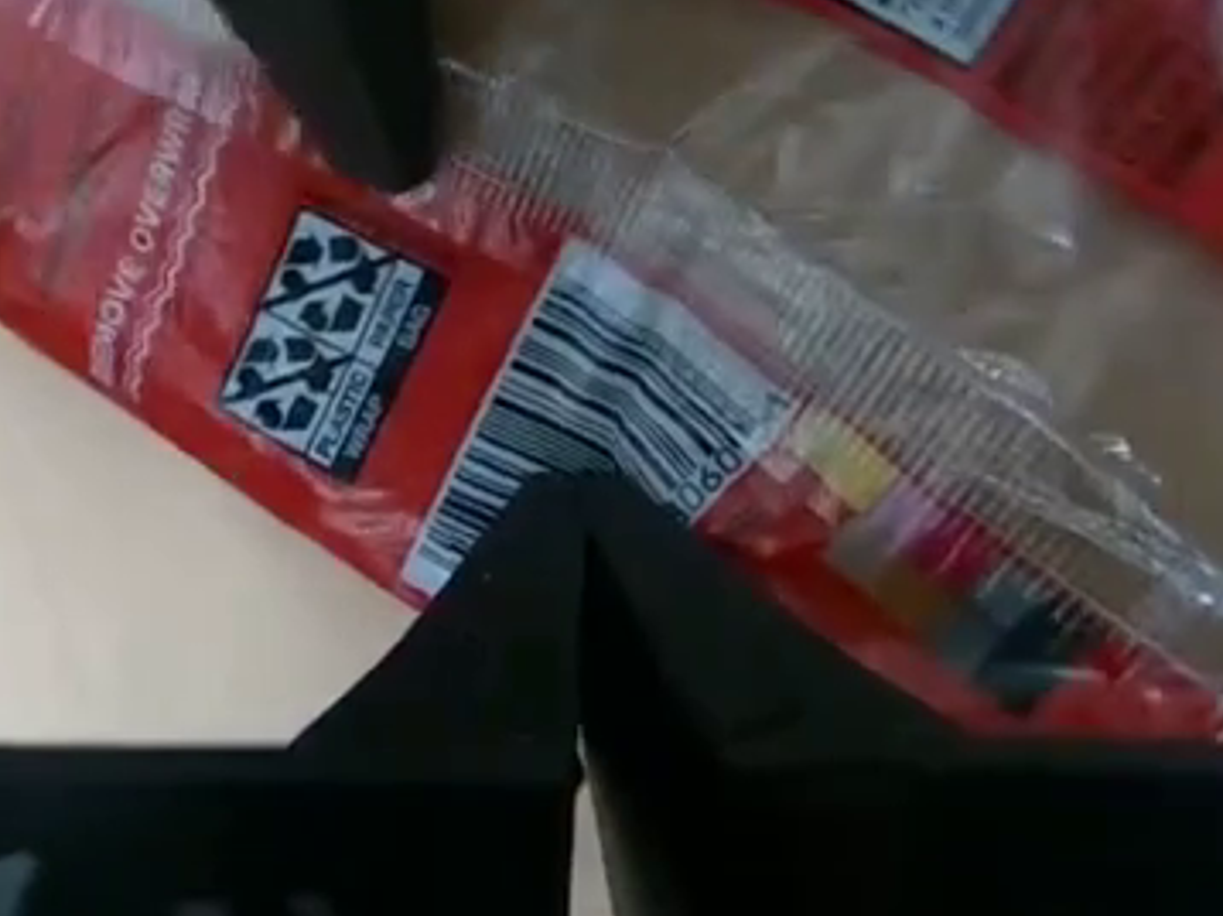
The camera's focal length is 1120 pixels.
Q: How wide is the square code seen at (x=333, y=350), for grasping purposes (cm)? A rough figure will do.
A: 2 cm.
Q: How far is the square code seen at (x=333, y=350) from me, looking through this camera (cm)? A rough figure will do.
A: 14 cm.
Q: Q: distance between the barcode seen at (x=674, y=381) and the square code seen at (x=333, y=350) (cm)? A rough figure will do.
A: 4 cm.
